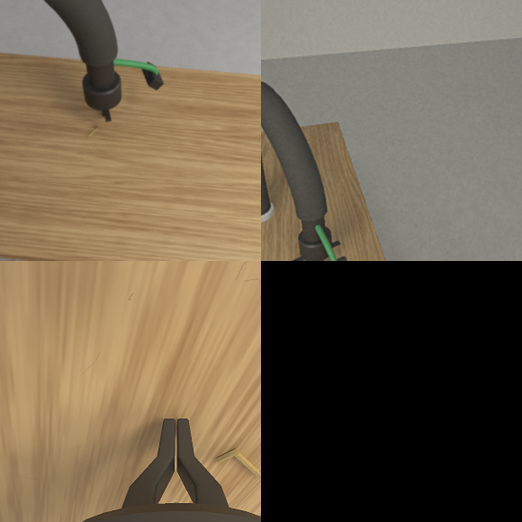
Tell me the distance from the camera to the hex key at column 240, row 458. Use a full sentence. The distance between the lens and the hex key at column 240, row 458 is 14.3 centimetres.
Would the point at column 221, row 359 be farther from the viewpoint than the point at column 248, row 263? Yes
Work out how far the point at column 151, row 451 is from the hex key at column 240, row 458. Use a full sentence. The distance separating the point at column 151, row 451 and the hex key at column 240, row 458 is roughly 5.1 centimetres.
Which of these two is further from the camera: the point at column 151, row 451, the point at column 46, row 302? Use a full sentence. Looking at the point at column 151, row 451 and the point at column 46, row 302, the one further back is the point at column 151, row 451.
